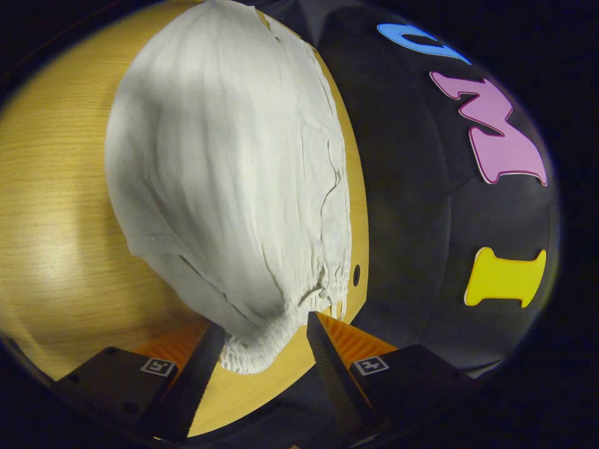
Given 6 cm, is point [176, 298] nearer the camera than that?

no

From point [297, 164], how far is point [148, 200], in cm? Tell me briefly.

Roughly 16.2 cm in a straight line.

Report the depth value at point [208, 217]. In cm, please. Tell me briefly.

Close to 12.7 cm.

Check if point [297, 164] is closer to camera than point [148, 200].

no

What's the camera's distance to point [294, 183], in cm? Tell me briefly.

Around 20.9 cm.

Estimate how far from the lens point [228, 306] is. In cm, please. Tell me briefly.

Roughly 12.8 cm from the viewpoint.

What is the distance between the camera and point [178, 300], in cm? Tell me briefly.

Approximately 10.8 cm.

